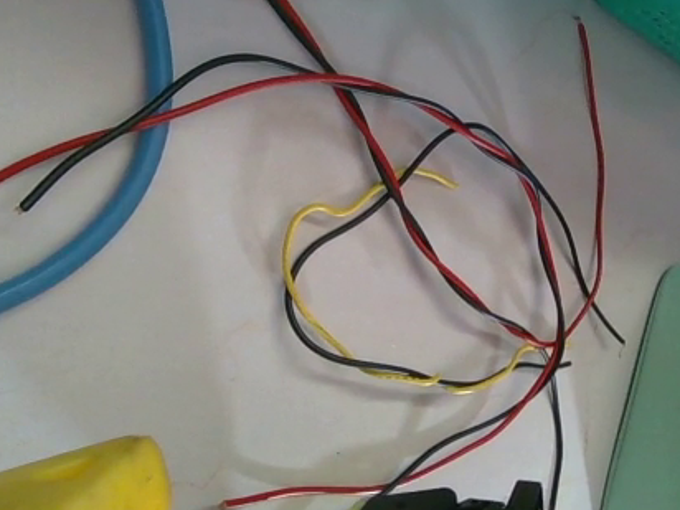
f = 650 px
If you push the blue tube seen at (155, 50) toward the centre of the photo, on which side of it are you, left or right?
Left
If this photo were flipped left-to-right, on which side would the blue tube seen at (155, 50) appear, right or left?
Right
